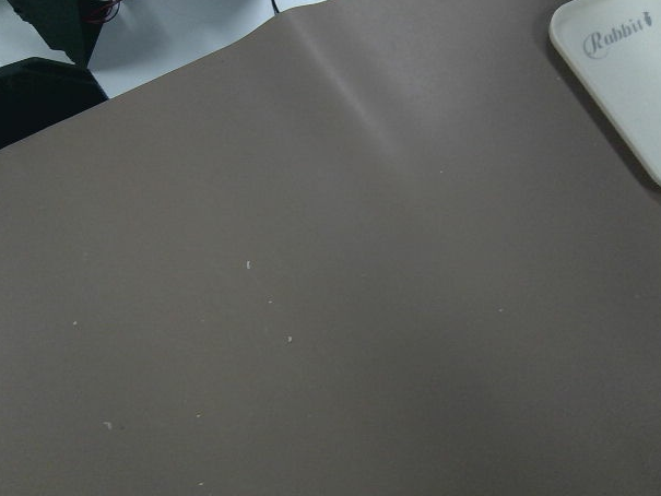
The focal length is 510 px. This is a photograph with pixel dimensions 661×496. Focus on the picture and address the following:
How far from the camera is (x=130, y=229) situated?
0.433 meters

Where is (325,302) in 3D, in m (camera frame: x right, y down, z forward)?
(-0.005, 0.045, 0.421)

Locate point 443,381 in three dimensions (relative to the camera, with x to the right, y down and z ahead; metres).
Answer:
(0.090, 0.107, 0.406)

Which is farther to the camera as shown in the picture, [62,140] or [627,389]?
[62,140]

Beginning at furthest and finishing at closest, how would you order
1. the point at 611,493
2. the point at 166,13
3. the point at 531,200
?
the point at 166,13 → the point at 531,200 → the point at 611,493

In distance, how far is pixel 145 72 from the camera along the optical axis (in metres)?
0.594

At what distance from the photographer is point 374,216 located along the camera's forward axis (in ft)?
1.455

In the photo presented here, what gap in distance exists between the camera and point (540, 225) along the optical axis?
44.6 centimetres

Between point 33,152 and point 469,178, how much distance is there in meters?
0.389

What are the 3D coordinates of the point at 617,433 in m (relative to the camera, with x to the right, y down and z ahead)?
(0.227, 0.146, 0.399)

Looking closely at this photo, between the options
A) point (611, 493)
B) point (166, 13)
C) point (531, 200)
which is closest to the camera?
point (611, 493)

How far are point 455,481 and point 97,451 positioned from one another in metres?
0.273

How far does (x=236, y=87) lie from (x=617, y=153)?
0.357 m

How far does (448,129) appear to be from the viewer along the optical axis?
1.542ft

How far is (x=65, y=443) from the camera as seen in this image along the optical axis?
383mm

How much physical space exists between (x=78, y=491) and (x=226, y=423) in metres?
0.118

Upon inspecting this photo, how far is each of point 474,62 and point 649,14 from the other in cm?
19.2

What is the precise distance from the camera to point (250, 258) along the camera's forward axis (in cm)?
43.0

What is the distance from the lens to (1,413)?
38.8 centimetres

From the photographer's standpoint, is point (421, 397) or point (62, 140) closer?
point (421, 397)

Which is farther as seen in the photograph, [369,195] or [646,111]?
[646,111]

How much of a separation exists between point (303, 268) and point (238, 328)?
0.073 metres

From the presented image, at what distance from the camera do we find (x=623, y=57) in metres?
0.497
